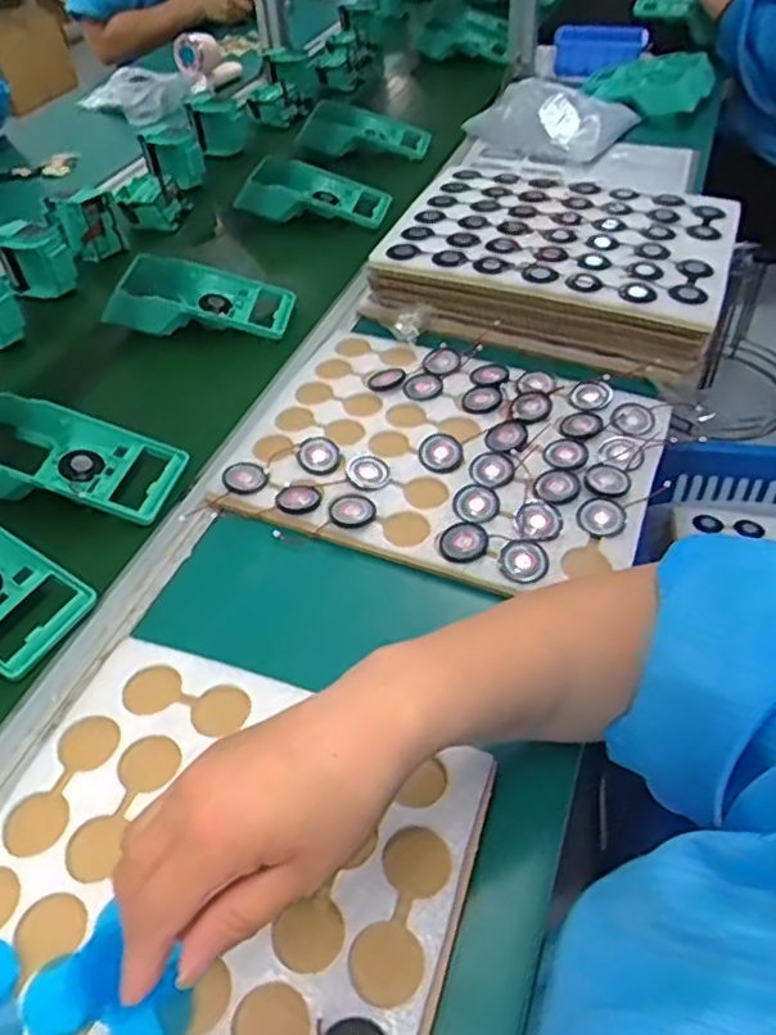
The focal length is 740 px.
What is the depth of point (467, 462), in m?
0.599
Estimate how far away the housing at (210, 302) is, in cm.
76.7
